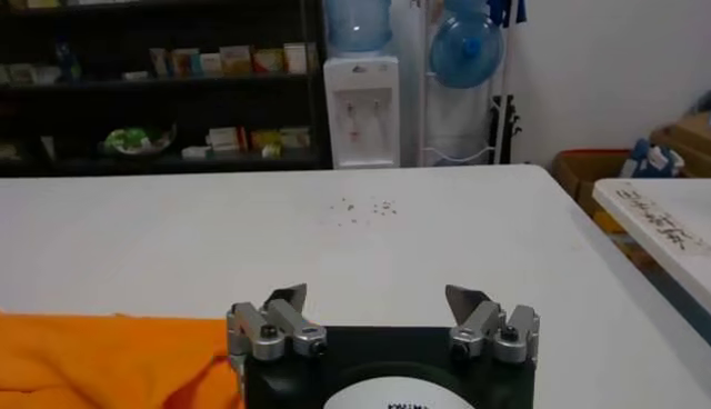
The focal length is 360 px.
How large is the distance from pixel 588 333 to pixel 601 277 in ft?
0.300

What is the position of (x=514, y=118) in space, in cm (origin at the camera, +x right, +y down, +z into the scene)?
(71.5, -40.3, 166.9)

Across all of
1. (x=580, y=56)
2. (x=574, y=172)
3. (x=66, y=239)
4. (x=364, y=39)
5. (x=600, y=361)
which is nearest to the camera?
(x=600, y=361)

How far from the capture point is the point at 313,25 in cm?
171.1

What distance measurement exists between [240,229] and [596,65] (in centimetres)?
185.9

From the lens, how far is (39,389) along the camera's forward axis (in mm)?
311

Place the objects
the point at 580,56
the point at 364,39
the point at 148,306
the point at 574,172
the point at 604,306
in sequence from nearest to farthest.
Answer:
the point at 604,306 < the point at 148,306 < the point at 364,39 < the point at 580,56 < the point at 574,172

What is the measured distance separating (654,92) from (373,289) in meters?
2.025

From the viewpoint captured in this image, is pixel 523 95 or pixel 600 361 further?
pixel 523 95

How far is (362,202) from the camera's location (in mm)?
577

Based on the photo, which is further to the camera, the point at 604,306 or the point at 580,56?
the point at 580,56

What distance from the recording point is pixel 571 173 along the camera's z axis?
1.721 m

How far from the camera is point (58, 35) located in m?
1.814

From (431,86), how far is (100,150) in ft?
5.621

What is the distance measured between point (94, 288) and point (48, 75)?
1.976 m

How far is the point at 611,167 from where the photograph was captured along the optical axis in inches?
72.30

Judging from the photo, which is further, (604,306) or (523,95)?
(523,95)

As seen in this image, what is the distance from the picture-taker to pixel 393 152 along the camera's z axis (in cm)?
159.6

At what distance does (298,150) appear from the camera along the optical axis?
1.810 meters

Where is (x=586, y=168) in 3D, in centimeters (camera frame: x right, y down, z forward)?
(116.3, -19.3, 185.6)

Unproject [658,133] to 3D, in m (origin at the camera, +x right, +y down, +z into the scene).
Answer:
(1.474, -0.355, 1.779)

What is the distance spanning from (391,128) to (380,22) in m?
0.416

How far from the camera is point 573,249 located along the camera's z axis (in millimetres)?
437
